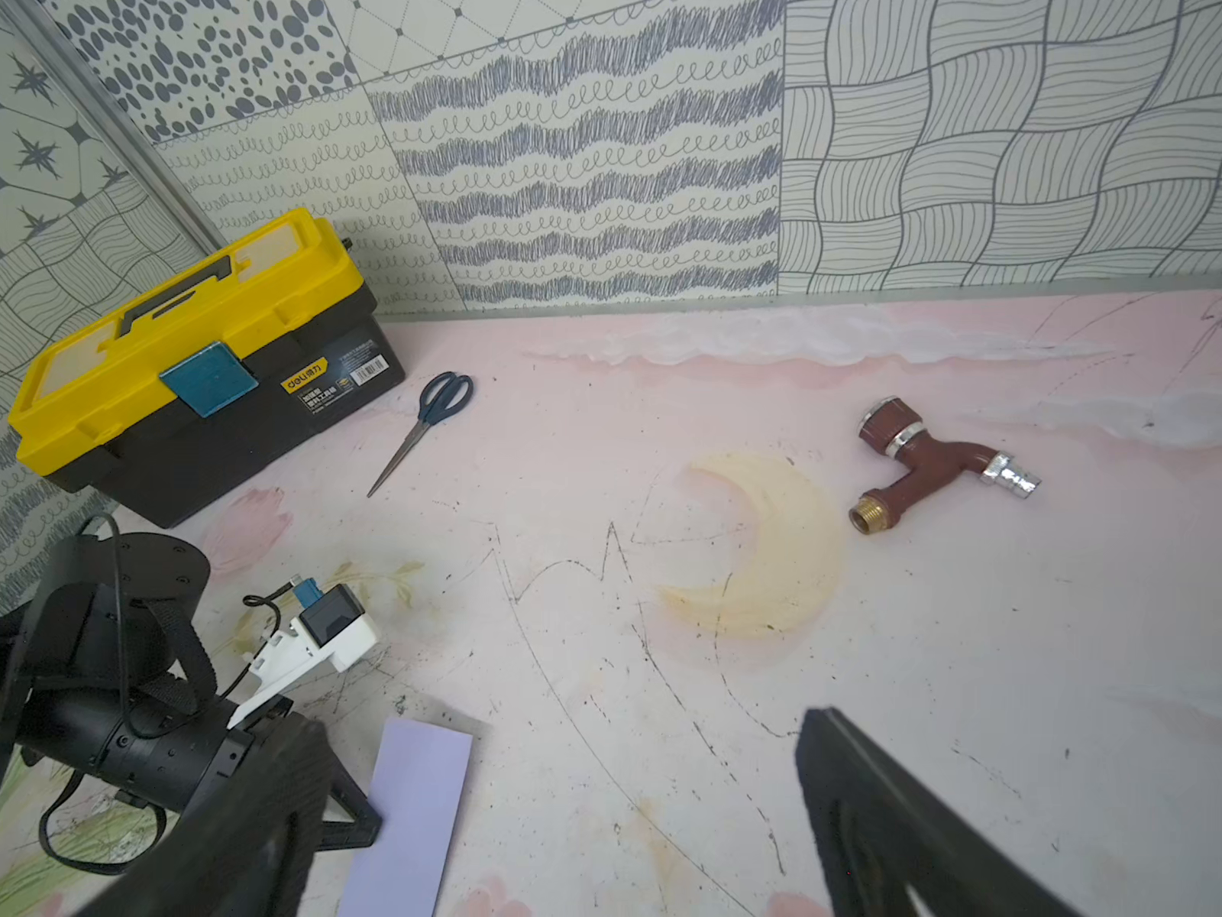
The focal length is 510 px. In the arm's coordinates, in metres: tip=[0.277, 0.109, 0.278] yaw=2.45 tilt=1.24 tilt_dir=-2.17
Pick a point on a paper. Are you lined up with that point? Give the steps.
Paper: at (394, 880)
Going straight down, the gripper lands at: (688, 898)
Error right in the picture ≈ -0.180 m
Error up in the picture ≈ 0.011 m
Picture right, in the arm's axes = (cos(yaw), sin(yaw)) = (cos(2.45), sin(2.45)) = (-0.770, 0.638)
Picture up, in the arm's axes = (-sin(yaw), cos(yaw)) = (-0.638, -0.770)
Move = error right × picture right + error up × picture up = -0.180 × (-0.770, 0.638) + 0.011 × (-0.638, -0.770) = (0.132, -0.123) m
New position = tip + move = (0.277, 0.109) + (0.132, -0.123) = (0.409, -0.014) m
Length of the move = √(0.132² + (-0.123)²) = 0.180 m
Lined up (within 0.02 m)? 0.180 ≥ 0.02, so no
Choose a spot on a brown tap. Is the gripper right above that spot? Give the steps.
Brown tap: at (893, 428)
Going straight down, the gripper lands at: (688, 898)
Error right in the picture ≈ 0.196 m
Error up in the picture ≈ 0.245 m
Picture right, in the arm's axes = (cos(yaw), sin(yaw)) = (cos(2.45), sin(2.45)) = (-0.770, 0.638)
Picture up, in the arm's axes = (-sin(yaw), cos(yaw)) = (-0.638, -0.770)
Move = error right × picture right + error up × picture up = 0.196 × (-0.770, 0.638) + 0.245 × (-0.638, -0.770) = (-0.307, -0.064) m
New position = tip + move = (0.277, 0.109) + (-0.307, -0.064) = (-0.030, 0.045) m
Length of the move = √((-0.307)² + (-0.064)²) = 0.314 m
Lined up (within 0.02 m)? 0.314 ≥ 0.02, so no
